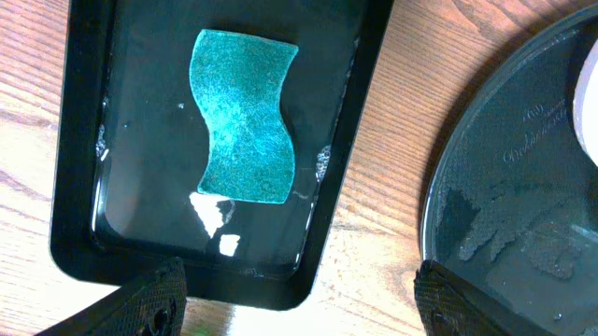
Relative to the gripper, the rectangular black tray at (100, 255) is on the left.
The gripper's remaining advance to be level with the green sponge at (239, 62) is 14.5 cm.
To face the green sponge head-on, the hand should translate 4.1 cm to the left and 4.6 cm up.
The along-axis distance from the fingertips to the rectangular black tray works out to 11.1 cm.
